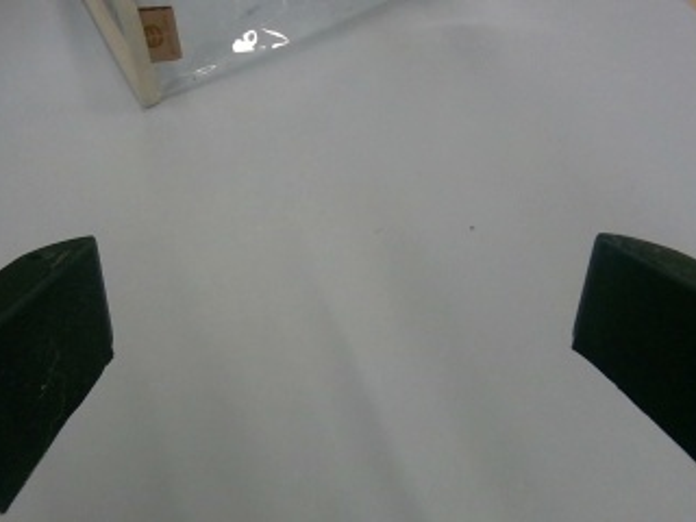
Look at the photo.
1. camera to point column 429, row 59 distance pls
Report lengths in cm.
around 29.2 centimeters
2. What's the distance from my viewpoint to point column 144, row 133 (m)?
around 0.267 meters
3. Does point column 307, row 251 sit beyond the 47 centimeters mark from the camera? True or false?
false
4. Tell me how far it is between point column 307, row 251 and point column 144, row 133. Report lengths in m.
around 0.122 meters
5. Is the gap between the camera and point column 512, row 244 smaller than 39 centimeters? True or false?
true
